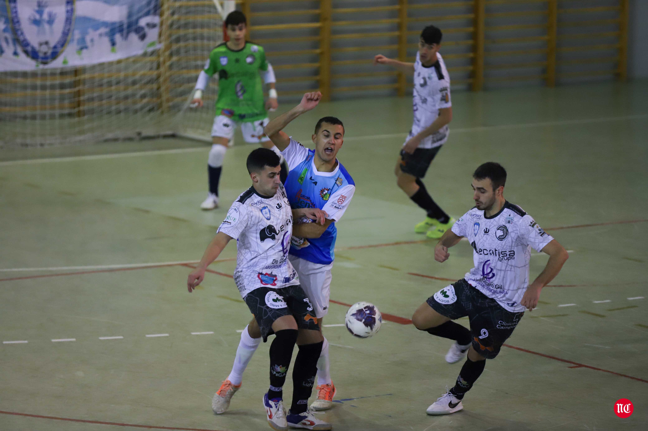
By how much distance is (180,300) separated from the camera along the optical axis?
1166 centimetres

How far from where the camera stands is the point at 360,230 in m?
15.7

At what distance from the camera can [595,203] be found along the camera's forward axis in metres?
17.2

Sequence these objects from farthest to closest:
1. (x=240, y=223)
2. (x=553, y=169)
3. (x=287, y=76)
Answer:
1. (x=287, y=76)
2. (x=553, y=169)
3. (x=240, y=223)

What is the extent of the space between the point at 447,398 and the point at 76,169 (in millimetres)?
14460

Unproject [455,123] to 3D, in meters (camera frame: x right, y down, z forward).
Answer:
(2.33, -1.63, 28.62)

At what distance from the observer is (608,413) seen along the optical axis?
792 cm

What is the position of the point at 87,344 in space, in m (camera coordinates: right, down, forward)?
(-1.45, 0.79, 9.96)

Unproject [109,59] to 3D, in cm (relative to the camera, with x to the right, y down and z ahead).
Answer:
(-321, -235, 2436)

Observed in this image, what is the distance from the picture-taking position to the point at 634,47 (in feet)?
135

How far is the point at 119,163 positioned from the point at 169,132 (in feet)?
15.9

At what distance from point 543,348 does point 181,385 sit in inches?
91.7

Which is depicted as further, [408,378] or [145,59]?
[145,59]

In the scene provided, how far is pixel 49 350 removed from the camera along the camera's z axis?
9.76 meters

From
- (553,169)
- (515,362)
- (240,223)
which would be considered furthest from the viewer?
(553,169)

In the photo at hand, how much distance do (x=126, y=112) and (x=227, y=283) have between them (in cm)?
1930

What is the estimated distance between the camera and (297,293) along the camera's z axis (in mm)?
7914

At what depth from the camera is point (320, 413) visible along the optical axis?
26.9 ft

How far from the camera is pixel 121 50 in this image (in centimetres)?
2452

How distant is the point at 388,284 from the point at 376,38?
81.2 feet

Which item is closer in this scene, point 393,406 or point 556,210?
point 393,406

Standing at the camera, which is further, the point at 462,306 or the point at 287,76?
the point at 287,76

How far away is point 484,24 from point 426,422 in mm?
31367
